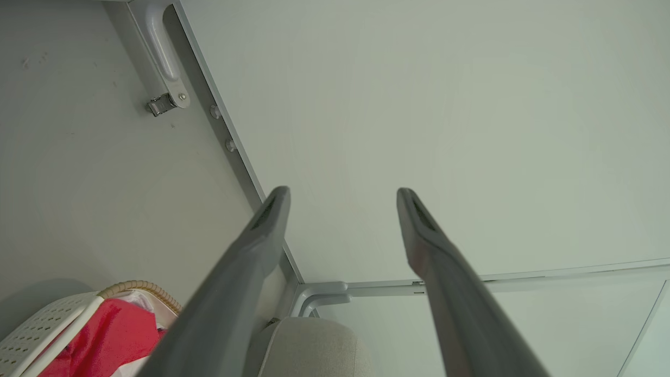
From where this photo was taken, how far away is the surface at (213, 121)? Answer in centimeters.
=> The camera is 68.5 cm from the surface at (213, 121).
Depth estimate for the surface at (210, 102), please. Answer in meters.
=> Maybe 0.685 m.
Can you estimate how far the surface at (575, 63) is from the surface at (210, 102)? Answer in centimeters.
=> Straight line: 79.1 cm.
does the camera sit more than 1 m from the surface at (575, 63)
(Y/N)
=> N.
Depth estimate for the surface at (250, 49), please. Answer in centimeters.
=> Depth: 54.7 cm.
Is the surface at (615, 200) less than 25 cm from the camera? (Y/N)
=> N.
